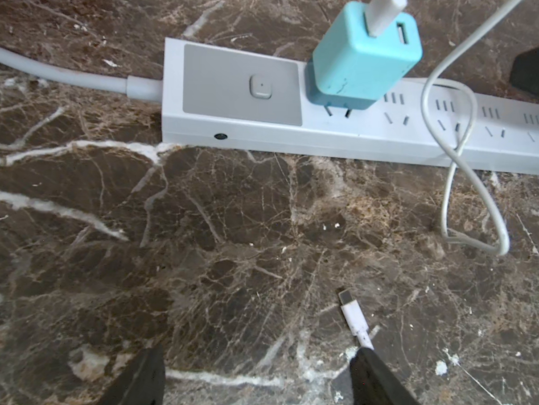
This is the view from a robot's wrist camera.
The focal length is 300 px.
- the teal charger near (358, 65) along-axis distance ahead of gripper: 8.8 cm.
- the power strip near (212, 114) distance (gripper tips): 10.8 cm.
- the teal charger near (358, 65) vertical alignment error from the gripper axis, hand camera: Up by 7.5 cm.
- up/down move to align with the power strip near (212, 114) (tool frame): Up by 5.3 cm.
